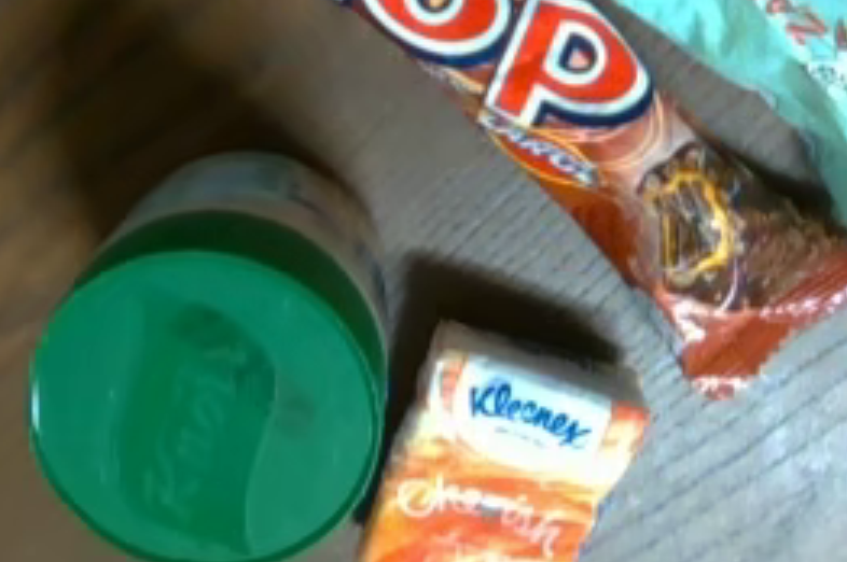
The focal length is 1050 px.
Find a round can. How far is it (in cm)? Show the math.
Pixel: (208, 363)
Edges: (37, 350), (386, 370)
Span in the image = √((386 − 37)² + (370 − 350)²) = 350 px
Physical span ≈ 6.2 cm
Depth = focal length × physical span / span in the image = 1050 × 6.2 / 350 = 18.6 cm
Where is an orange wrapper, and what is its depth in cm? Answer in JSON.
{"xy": [522, 431], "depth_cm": 24.2}
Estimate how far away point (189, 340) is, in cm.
18.4
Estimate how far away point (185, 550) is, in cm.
19.9
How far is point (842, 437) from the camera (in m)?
0.274
